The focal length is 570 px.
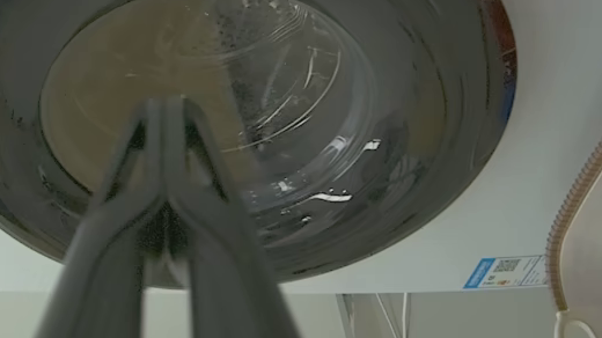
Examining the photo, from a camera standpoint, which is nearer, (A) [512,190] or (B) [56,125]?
(B) [56,125]

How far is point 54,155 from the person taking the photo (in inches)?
20.31

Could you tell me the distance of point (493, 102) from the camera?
1.653 feet

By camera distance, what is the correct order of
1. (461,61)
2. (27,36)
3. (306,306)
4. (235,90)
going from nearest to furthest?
(27,36)
(461,61)
(235,90)
(306,306)

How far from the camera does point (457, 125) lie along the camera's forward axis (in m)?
0.522

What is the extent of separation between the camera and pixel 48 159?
20.01 inches

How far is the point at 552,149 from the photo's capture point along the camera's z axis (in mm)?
636

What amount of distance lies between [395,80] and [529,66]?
5.18 inches

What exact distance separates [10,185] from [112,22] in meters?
0.193

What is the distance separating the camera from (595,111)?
60.5 centimetres

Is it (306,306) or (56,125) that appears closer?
(56,125)

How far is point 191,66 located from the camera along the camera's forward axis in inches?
20.47

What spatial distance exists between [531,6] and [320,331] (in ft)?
3.764

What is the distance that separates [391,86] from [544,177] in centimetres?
25.2

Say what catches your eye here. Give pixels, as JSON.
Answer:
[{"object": "door", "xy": [347, 56]}]

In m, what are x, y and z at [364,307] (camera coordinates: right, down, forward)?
(0.144, 0.341, 1.580)

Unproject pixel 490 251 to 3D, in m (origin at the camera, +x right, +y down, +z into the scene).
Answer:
(0.212, 0.092, 0.757)

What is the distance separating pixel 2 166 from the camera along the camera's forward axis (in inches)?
18.86
